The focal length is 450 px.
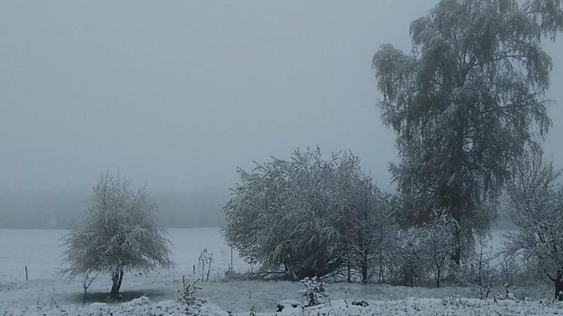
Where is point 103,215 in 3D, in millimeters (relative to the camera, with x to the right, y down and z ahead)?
(-9359, 3070, 23981)

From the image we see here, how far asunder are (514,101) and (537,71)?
1653 millimetres

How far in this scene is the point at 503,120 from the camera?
2014 centimetres

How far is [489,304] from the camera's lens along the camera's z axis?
11.7 meters

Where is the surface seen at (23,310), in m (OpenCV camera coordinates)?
(-7.87, 4.68, 13.99)

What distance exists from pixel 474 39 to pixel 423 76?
113 inches

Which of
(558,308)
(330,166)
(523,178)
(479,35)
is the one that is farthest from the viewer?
(330,166)

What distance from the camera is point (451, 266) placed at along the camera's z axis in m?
20.2

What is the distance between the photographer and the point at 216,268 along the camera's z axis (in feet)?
107

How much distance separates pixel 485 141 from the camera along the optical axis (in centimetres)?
1974

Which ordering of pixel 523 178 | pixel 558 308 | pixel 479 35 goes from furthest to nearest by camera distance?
pixel 479 35 > pixel 523 178 > pixel 558 308

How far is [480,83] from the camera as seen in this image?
19.5m

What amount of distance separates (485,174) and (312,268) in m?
10.0

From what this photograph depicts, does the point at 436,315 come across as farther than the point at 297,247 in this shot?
No

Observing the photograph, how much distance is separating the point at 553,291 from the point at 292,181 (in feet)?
45.4

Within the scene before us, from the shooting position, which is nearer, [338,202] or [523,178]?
[523,178]

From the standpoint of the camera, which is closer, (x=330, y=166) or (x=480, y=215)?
(x=480, y=215)

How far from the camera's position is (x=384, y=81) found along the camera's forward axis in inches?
854

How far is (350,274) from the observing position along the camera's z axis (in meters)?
24.2

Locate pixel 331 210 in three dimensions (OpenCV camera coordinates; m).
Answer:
(2.69, 2.78, 23.34)

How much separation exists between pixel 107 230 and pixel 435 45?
61.5ft

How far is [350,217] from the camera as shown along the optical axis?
914 inches

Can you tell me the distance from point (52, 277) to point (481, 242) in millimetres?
28930
